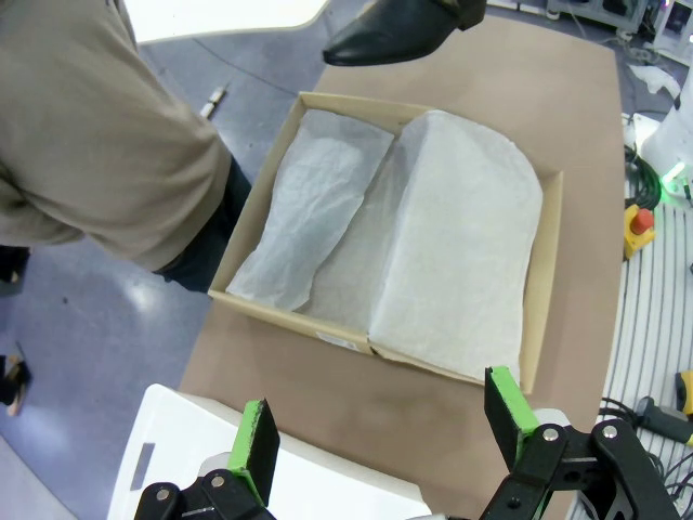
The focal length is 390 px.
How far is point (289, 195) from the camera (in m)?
0.524
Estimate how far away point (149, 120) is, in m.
0.513
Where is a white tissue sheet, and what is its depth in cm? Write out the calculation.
Position in the image: (330, 163)
Edges: (273, 195), (344, 230)
Size in pixels = sqrt((344 - 273)**2 + (230 - 195)**2) = 79 px
Real size ~ 11.3 cm
Depth = focal length * real size / size in pixels = 390 * 11.3 / 79 = 55.8 cm
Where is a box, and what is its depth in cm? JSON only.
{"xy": [391, 116], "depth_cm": 55.0}
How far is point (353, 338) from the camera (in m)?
0.414
